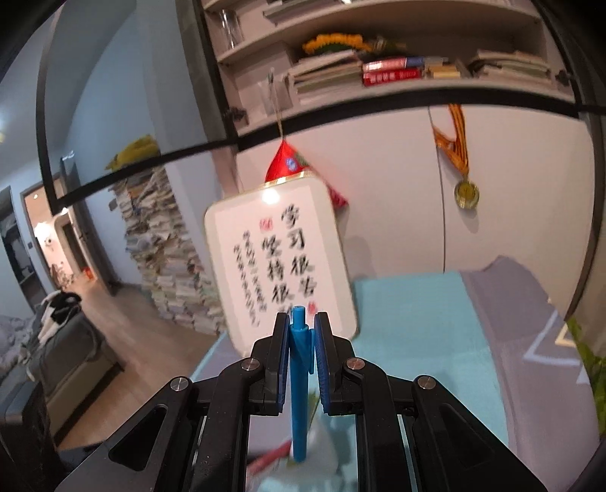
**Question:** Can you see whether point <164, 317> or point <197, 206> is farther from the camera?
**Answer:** point <164, 317>

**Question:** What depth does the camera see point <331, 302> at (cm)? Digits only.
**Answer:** 31.3

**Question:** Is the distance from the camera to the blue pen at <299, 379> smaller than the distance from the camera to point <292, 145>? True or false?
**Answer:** true

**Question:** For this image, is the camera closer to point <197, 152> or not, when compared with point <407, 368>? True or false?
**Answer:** false

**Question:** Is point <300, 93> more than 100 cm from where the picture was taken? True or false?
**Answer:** false

